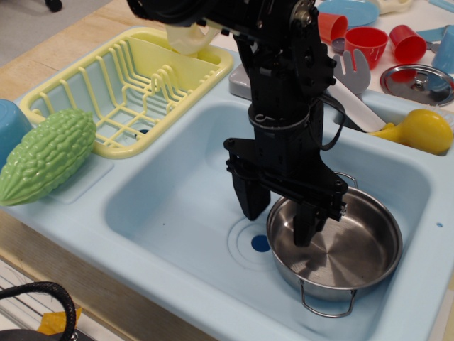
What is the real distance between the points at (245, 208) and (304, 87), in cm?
13.0
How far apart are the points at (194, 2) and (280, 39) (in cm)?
6.7
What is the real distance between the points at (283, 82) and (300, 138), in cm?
5.1
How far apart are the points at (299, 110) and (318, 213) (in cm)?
7.6
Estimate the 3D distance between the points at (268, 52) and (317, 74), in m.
0.03
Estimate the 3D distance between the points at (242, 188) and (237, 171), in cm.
1.5
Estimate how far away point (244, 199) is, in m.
0.34
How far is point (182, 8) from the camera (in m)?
0.17
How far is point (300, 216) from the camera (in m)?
0.31
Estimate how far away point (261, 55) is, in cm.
26.6
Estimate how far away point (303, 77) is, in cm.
24.6
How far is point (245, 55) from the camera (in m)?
0.27
